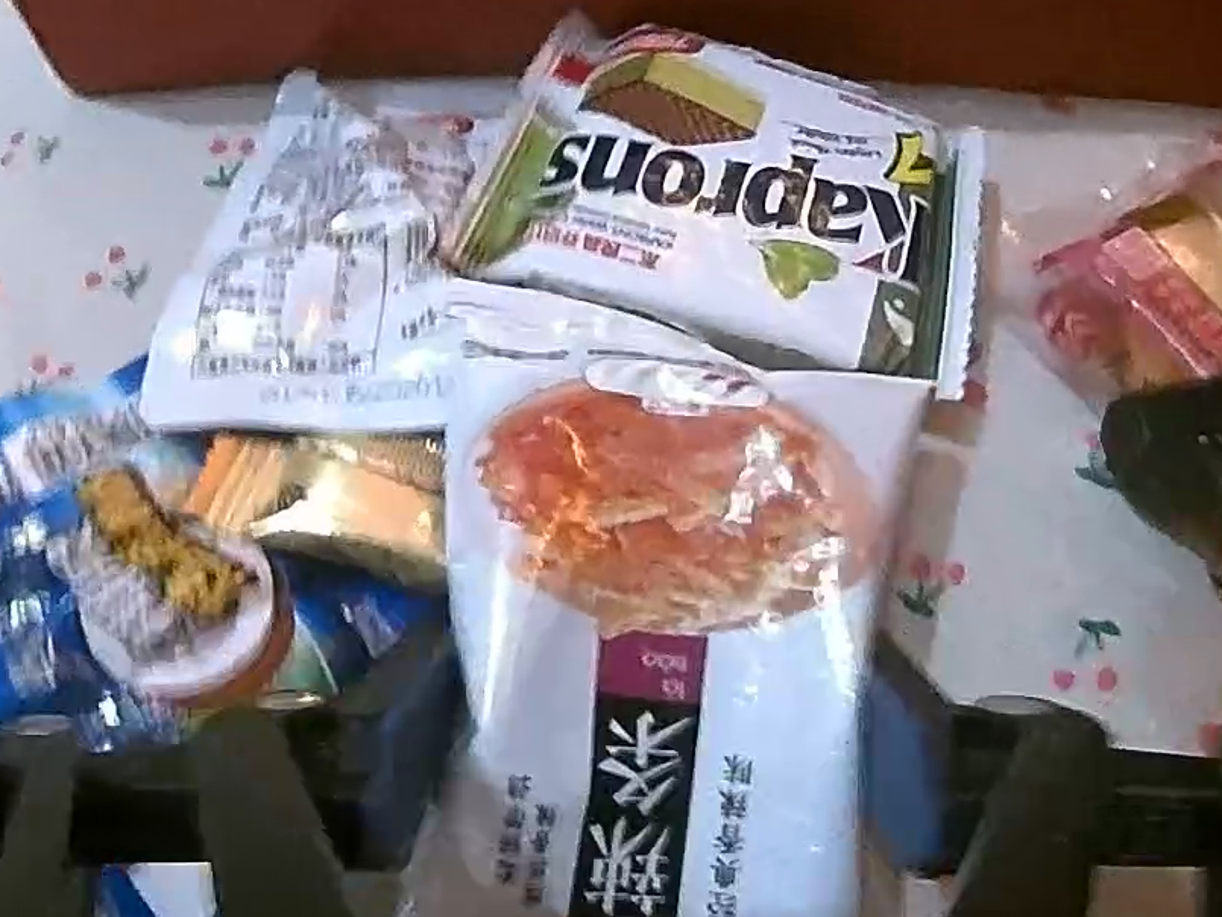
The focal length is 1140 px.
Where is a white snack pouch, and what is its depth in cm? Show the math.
Position in the image: (740, 196)
Opposite edges: (503, 129), (975, 272)
Span in the image = √((975 − 503)² + (272 − 129)²) = 493 px
True span ≈ 8.5 cm
Depth = focal length × true span ÷ span in the image = 1140 × 8.5 ÷ 493 = 19.7 cm
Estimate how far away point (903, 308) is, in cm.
18.1
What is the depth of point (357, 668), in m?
0.15
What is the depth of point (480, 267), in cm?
18.0
